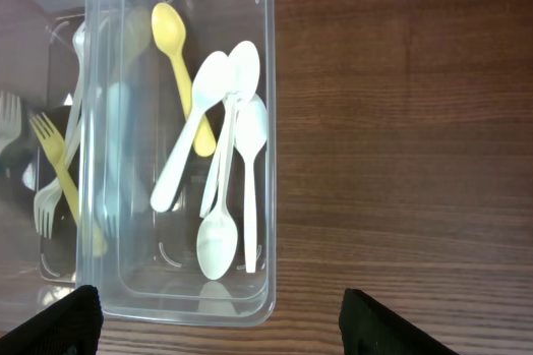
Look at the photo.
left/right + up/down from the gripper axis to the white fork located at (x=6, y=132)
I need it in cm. left 24.4, down 3.2
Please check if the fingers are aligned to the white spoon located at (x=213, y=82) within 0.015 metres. No.
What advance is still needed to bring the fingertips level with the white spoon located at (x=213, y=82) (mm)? 243
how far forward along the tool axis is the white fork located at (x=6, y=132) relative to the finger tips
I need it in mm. 288
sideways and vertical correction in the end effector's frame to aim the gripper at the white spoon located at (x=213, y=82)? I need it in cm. left 0.8, up 2.8
